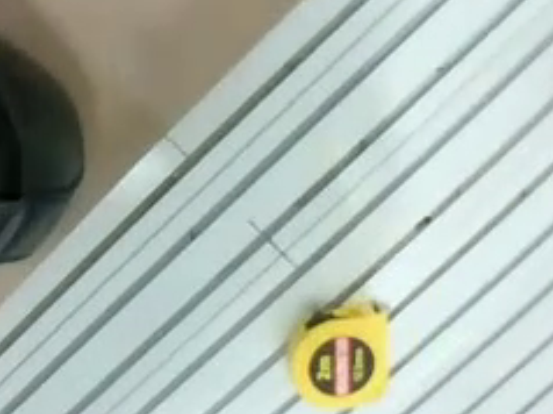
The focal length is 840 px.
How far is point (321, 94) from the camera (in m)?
0.445
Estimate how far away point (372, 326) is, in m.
0.473
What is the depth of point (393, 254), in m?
0.480
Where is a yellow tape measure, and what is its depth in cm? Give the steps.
Pixel: (342, 347)
Opposite edges: (291, 355), (389, 355)
Size in the image = 389 - 291 = 98 px
True size ~ 5.8 cm
Depth = focal length * true size / size in the image = 840 * 5.8 / 98 = 49.7 cm
